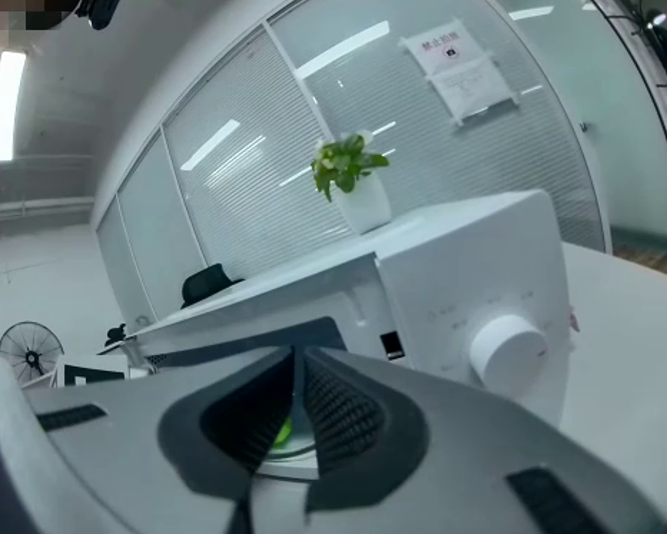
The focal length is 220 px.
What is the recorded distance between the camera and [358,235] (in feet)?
0.97

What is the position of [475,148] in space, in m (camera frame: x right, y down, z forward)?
(0.621, -0.480, 0.758)

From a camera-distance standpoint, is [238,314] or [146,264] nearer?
[238,314]

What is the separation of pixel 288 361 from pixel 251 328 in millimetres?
80

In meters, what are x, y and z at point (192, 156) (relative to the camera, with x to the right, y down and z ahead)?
(-0.932, -0.723, 1.126)

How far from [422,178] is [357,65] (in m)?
0.63

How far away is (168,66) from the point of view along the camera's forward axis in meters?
0.97

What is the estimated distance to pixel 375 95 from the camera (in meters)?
0.79

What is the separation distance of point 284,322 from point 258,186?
1075 mm

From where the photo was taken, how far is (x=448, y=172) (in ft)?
2.68

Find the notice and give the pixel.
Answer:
(463,72)

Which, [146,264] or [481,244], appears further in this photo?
[146,264]

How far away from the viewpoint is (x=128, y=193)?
142.7cm

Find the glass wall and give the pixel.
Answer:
(272, 145)

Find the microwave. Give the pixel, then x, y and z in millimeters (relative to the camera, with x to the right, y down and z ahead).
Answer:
(473, 265), at (66, 1, 95)

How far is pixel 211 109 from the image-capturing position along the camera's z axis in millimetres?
1004

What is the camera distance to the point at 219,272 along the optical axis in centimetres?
113.5

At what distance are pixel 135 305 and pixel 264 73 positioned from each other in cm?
259.4

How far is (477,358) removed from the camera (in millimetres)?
98

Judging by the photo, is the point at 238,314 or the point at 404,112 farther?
the point at 404,112
